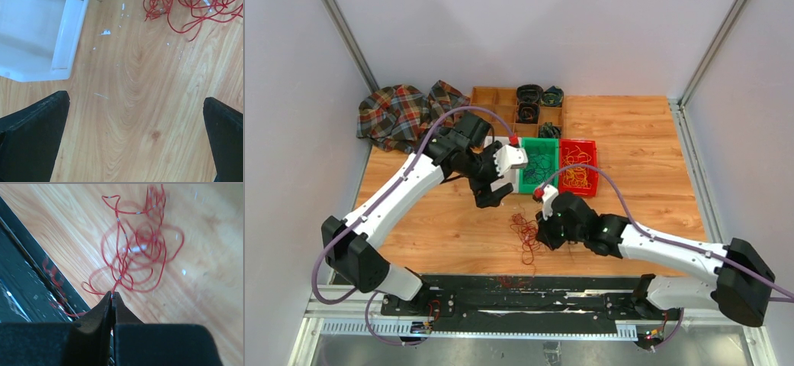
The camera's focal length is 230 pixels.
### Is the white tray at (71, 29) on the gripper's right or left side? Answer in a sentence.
Relative to the gripper, the white tray at (71, 29) is on the left.

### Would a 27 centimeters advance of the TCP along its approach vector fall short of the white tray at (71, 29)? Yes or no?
No.

